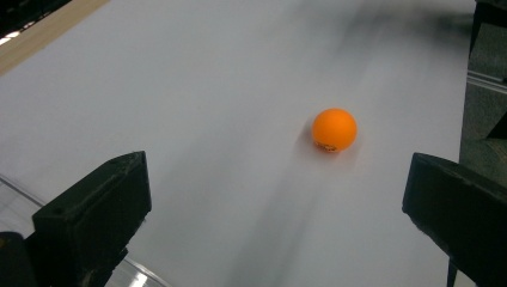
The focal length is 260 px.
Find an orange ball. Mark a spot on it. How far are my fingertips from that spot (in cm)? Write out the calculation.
Where the fingertips would meet: at (275, 160), depth ≈ 11.4 cm
Orange ball: at (335, 127), depth ≈ 22.6 cm
Ahead = object depth - fingertip depth = 22.6 - 11.4 = 11.2 cm
Right of the fingertips ≈ 6.2 cm
Down from the fingertips ≈ -2.2 cm
Distance = sqrt(ahead^2 + right^2 + down^2) = sqrt(11.2^2 + 6.2^2 + (-2.2)^2) = 13.0 cm
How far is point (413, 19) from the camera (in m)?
0.36
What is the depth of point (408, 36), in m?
0.35
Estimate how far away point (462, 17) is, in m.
0.37
